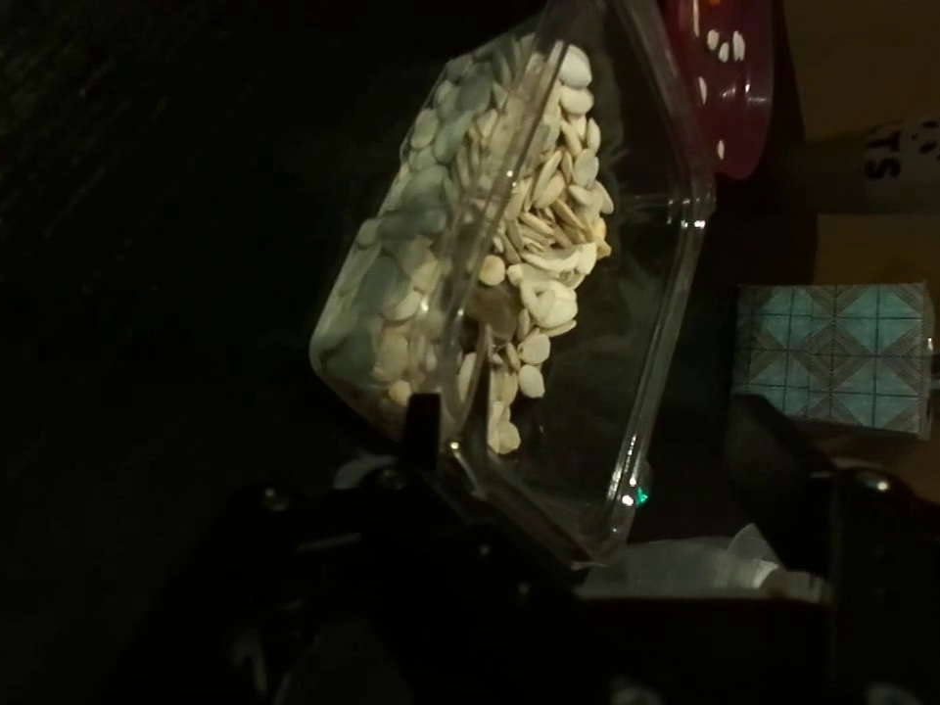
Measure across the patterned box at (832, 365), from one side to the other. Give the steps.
True size ≈ 10.1 cm
Opposite edges: (830, 422), (836, 286)
Size in the image = √((836 − 830)² + (422 − 286)²) = 136 px
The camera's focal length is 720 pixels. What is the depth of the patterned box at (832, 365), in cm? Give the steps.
Depth = focal length × true size ÷ size in the image = 720 × 10.1 ÷ 136 = 53.5 cm
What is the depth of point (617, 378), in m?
0.28
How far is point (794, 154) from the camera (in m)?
0.63
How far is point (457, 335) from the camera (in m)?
0.21
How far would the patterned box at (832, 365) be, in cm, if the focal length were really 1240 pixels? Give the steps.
Depth = focal length × true size ÷ size in the image = 1240 × 10.1 ÷ 136 = 92.1 cm
